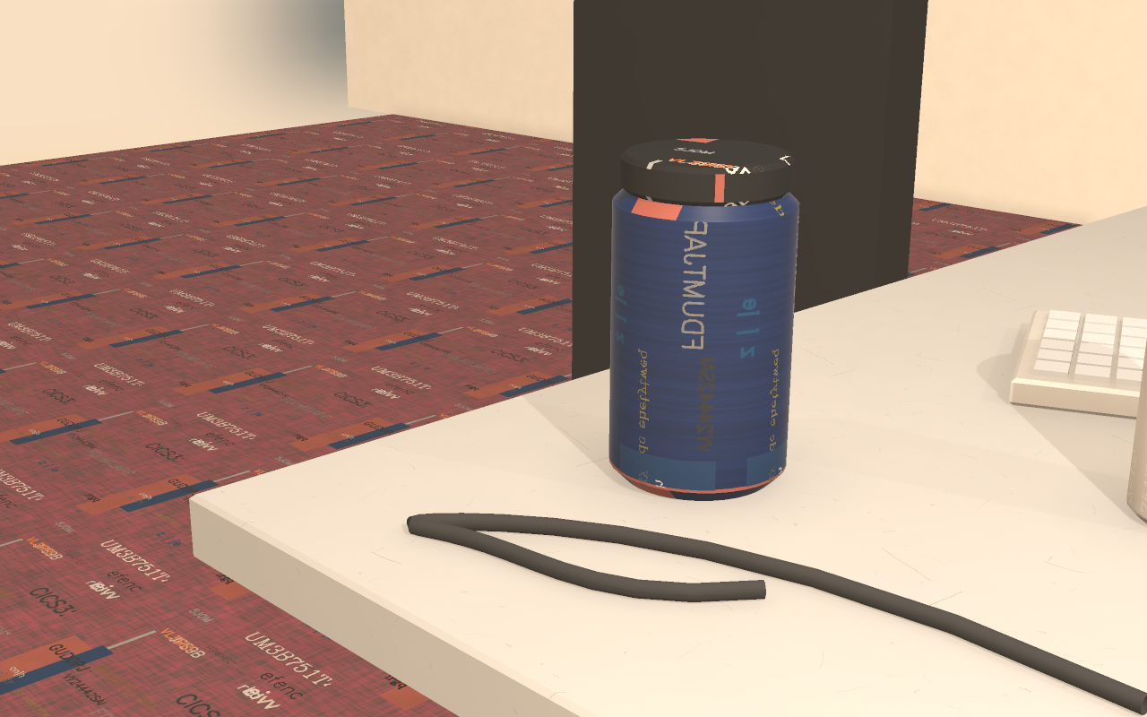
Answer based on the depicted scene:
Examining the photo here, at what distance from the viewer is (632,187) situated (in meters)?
0.61

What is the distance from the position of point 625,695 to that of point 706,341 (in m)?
0.17

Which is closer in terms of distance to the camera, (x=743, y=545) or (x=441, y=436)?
(x=743, y=545)

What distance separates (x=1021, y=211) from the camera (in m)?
4.34

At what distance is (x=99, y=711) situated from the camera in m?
1.79

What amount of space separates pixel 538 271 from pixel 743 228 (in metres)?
3.14

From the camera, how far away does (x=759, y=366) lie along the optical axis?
614mm

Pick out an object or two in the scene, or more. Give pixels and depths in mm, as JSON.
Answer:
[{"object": "jar", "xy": [702, 316], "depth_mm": 601}]

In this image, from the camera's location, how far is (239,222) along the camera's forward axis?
4201 millimetres

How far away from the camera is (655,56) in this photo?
7.082 ft

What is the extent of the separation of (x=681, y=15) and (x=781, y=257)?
1.56 metres

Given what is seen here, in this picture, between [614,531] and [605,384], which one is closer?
[614,531]

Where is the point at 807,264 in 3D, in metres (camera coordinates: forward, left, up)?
(2.039, -0.312, 0.125)

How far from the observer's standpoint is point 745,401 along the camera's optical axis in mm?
615

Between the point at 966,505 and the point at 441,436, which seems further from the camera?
the point at 441,436

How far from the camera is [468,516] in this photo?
1.967ft

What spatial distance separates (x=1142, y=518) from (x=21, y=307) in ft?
10.31

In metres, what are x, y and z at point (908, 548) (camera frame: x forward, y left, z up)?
(0.589, -0.129, -0.073)
